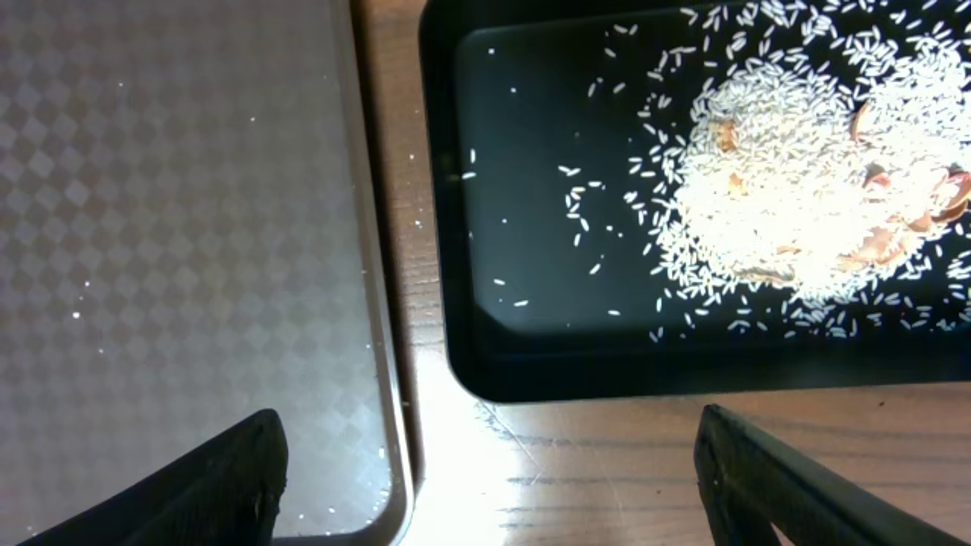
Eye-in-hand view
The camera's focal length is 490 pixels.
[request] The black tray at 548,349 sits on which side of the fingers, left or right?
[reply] Right
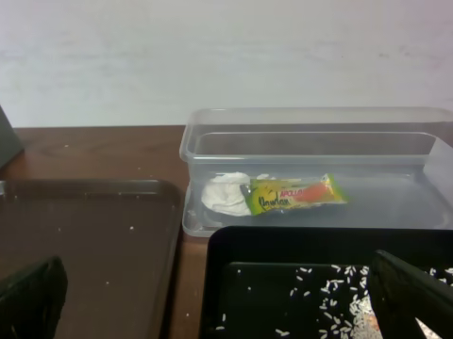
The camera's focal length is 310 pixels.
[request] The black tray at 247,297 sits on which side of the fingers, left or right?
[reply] Right
